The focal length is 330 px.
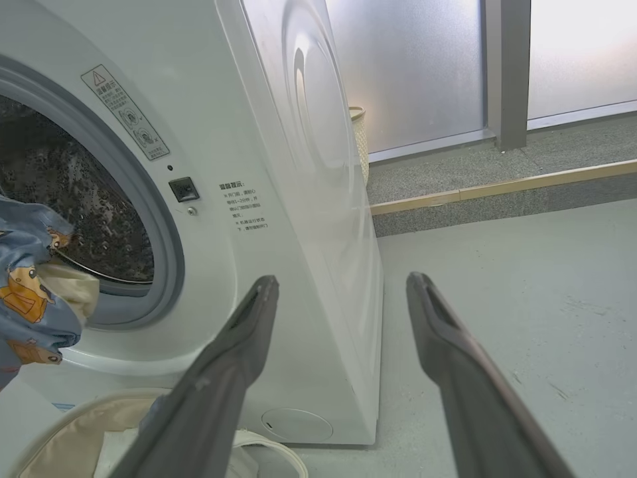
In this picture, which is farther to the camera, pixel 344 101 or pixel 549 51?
pixel 549 51

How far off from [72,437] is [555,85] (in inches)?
59.83

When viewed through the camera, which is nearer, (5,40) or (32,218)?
(5,40)

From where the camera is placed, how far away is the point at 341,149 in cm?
54.0

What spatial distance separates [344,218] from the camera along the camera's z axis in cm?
49.9

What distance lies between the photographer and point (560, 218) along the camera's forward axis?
887 mm

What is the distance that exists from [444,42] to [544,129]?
1.475ft

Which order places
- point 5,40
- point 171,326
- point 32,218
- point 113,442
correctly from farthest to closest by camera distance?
point 113,442
point 171,326
point 32,218
point 5,40

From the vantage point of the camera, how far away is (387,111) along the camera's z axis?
1.188 metres

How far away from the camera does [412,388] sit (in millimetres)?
596

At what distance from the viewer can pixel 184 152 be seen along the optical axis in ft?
0.968

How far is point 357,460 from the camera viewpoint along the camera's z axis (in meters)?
0.518

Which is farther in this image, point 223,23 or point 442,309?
point 223,23

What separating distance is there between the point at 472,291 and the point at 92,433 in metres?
0.781

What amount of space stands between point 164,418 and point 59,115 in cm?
33.4

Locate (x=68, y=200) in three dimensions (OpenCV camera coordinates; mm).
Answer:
(-335, -51, 455)

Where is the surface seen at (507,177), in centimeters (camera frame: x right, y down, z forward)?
(55.8, -18.1, 92.1)

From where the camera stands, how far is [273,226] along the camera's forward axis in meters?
0.301

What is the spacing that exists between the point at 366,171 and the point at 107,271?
2.663 feet

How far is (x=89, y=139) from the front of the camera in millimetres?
302

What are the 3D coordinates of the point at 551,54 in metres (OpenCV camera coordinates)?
(0.748, -0.595, 0.976)

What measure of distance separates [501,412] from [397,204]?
96.9 centimetres

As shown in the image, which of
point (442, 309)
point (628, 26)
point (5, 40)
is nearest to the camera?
point (442, 309)
